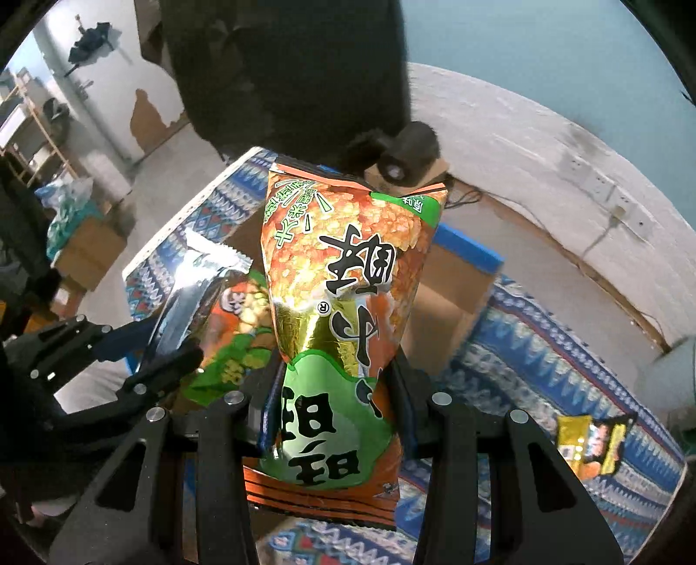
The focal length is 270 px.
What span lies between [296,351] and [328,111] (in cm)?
64.4

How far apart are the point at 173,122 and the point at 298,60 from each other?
6.787 ft

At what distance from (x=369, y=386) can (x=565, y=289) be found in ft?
2.818

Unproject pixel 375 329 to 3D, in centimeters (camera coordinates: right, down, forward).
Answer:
(1.2, 1.5, 8.0)

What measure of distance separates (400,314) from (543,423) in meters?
0.274

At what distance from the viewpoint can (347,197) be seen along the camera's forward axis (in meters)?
0.090

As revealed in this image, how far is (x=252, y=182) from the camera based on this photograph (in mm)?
448

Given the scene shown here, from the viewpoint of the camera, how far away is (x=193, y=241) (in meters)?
0.134

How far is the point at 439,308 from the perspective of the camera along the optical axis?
288 millimetres

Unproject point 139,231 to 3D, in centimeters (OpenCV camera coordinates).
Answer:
(-105.7, -26.8, 114.2)

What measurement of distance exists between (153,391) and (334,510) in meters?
0.101

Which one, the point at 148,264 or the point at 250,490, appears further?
the point at 148,264

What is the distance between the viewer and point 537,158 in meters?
0.519

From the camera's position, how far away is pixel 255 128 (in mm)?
511

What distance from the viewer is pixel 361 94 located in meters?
0.576

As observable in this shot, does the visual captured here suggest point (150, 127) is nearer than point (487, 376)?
No

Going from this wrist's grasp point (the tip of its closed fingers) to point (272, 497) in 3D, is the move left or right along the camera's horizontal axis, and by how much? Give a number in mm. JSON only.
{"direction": "left", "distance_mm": 27}

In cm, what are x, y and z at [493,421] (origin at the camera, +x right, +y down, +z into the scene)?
(4.9, 4.4, 6.5)

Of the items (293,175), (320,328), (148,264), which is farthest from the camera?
(148,264)

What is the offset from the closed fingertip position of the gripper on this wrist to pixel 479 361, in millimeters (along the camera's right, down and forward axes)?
(144, 45, 108)

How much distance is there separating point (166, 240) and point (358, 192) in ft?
1.595

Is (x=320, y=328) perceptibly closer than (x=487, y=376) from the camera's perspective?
Yes

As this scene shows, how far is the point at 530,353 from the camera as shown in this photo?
0.229 m

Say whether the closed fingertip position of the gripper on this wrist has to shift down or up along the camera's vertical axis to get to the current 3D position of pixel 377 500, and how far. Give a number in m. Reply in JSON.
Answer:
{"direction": "down", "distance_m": 0.049}

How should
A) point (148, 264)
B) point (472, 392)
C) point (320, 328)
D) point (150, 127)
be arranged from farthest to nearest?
point (150, 127) → point (148, 264) → point (472, 392) → point (320, 328)

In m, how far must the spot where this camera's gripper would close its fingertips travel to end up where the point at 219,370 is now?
0.121

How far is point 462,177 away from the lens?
79.3cm
